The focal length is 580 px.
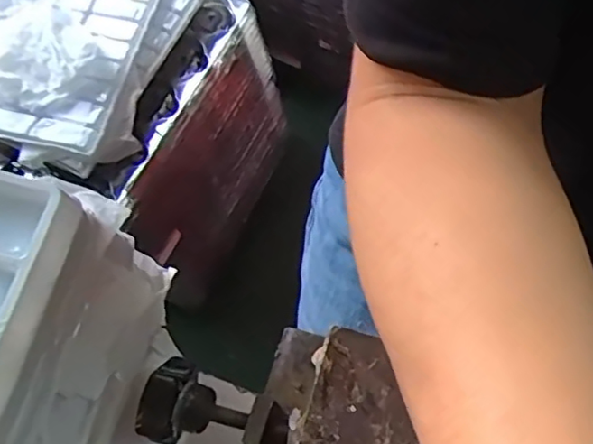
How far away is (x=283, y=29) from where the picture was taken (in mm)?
1013

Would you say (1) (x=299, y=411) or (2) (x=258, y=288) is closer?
(1) (x=299, y=411)

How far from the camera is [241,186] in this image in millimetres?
979

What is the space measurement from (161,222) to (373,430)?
0.61 m

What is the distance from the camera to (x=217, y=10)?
825 millimetres

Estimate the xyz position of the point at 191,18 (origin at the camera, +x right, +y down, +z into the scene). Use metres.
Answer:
(-0.135, -0.266, 0.794)

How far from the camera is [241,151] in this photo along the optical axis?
36.92 inches

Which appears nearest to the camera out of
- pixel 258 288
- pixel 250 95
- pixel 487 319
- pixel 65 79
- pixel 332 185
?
pixel 487 319

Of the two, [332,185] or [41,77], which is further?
[41,77]

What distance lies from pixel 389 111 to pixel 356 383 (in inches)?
4.34

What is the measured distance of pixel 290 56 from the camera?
1045mm

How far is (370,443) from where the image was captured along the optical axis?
22.9 centimetres

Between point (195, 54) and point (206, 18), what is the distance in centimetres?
5.1

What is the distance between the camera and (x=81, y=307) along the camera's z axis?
266 millimetres

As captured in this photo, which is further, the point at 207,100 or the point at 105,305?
the point at 207,100

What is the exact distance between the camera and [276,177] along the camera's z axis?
3.584ft

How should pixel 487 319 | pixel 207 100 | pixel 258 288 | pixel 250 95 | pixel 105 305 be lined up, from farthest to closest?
pixel 258 288 > pixel 250 95 > pixel 207 100 > pixel 105 305 > pixel 487 319

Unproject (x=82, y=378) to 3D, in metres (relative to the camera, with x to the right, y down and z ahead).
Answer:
(-0.096, 0.071, 0.273)

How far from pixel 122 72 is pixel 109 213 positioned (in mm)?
501

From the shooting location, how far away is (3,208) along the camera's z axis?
10.11 inches

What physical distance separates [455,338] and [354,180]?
3.21 inches

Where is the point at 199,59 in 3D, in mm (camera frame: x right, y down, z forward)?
(-130, -221, 820)

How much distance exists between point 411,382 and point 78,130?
62.4 cm
